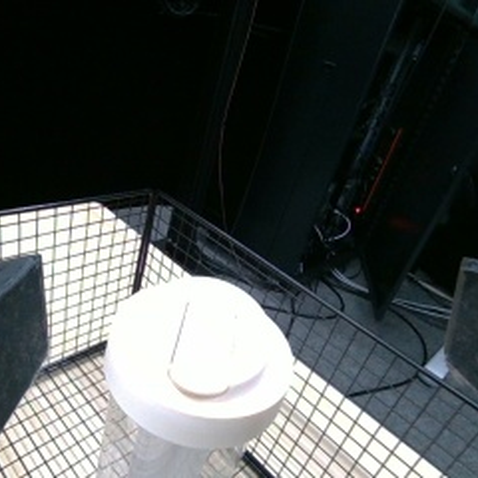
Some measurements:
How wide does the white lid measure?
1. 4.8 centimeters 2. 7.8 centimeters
2.

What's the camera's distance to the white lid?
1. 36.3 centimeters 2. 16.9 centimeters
2.

